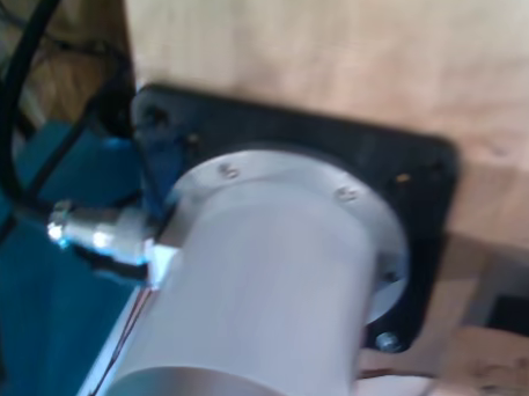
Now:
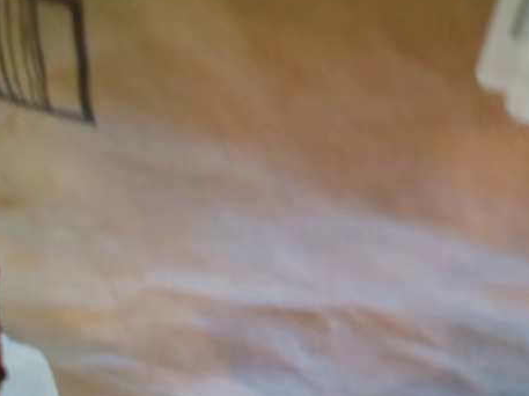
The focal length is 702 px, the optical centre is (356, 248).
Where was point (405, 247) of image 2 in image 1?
out of view
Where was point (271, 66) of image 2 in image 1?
out of view
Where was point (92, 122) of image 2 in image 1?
out of view
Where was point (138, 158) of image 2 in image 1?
out of view
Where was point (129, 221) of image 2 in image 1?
out of view
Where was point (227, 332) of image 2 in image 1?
out of view
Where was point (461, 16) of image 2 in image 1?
out of view
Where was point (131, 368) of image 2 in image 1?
out of view
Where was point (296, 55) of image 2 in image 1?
out of view
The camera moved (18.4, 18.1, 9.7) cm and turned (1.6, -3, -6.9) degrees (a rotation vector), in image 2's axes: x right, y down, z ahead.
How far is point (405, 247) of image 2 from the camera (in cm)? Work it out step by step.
Same point in image 1: out of view, so can't triangulate
Estimated depth ≈ 20.7 cm
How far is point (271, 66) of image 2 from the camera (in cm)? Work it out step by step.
Same point in image 1: out of view, so can't triangulate
Estimated depth ≈ 17.0 cm
